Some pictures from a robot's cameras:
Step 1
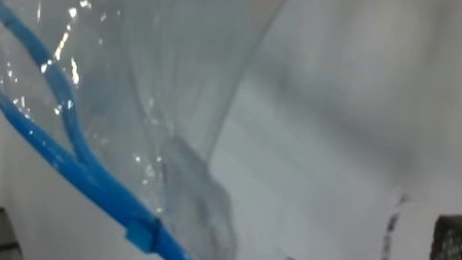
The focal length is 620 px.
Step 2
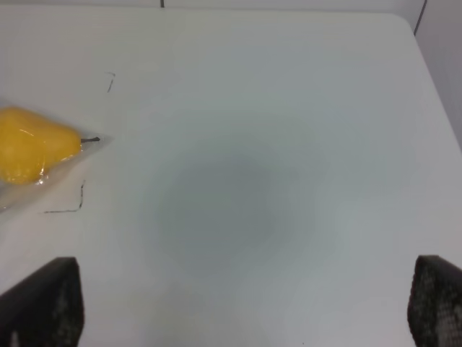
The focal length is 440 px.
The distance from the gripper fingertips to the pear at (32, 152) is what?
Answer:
371 millimetres
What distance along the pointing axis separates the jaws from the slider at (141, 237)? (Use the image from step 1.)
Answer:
50 millimetres
